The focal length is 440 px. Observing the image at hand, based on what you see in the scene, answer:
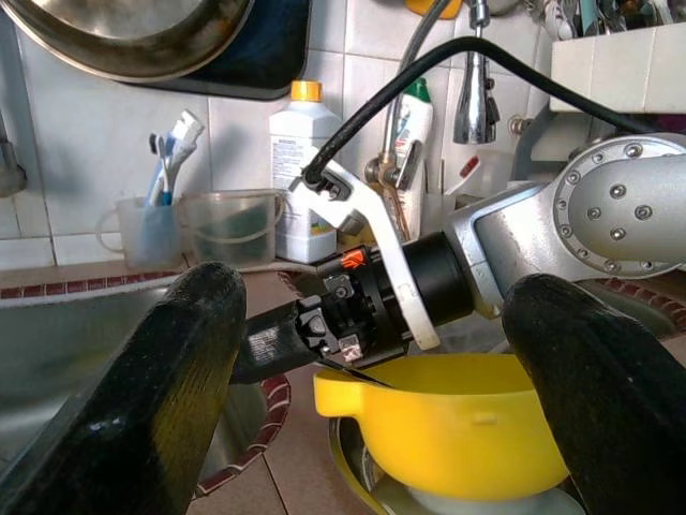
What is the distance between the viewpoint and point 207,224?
495mm

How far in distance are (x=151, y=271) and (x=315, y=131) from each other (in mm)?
266

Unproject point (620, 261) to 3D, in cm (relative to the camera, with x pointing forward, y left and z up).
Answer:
(17.7, -11.5, -0.3)

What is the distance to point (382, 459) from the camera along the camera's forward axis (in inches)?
7.72

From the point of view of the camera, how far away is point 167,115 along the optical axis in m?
0.544

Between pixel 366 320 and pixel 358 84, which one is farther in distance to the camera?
pixel 358 84

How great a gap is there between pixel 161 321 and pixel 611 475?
75 mm

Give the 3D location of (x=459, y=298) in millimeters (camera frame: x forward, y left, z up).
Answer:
(214, -57, -22)

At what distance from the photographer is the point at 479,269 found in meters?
0.206

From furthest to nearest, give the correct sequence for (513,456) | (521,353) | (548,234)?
(548,234), (513,456), (521,353)

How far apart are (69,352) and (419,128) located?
0.549 meters

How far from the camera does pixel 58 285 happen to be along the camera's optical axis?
478mm

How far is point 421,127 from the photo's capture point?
0.651m

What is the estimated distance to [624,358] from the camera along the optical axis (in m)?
0.065

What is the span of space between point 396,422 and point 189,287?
0.436ft

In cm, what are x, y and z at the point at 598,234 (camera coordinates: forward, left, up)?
(17.8, -10.6, 0.9)

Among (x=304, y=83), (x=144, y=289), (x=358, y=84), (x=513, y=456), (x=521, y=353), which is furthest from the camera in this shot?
(x=358, y=84)

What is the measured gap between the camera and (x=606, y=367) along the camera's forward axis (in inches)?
2.60

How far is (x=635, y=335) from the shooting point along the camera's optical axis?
68 mm

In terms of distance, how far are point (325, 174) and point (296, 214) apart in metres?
0.365

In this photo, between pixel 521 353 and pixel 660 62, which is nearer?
pixel 521 353

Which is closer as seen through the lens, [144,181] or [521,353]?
[521,353]

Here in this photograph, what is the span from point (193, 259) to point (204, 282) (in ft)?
1.541
